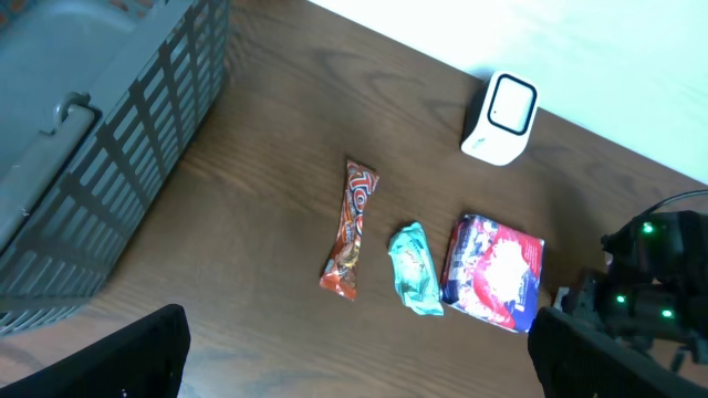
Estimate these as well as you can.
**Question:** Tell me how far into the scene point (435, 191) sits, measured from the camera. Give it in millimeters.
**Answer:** about 542 mm

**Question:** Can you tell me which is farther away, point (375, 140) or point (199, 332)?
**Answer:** point (375, 140)

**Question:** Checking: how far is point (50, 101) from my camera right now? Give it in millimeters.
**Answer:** about 420 mm

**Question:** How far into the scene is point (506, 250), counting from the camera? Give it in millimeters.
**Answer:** about 474 mm

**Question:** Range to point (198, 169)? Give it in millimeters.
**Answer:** about 455 mm

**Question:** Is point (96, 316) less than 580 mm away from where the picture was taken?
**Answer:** yes

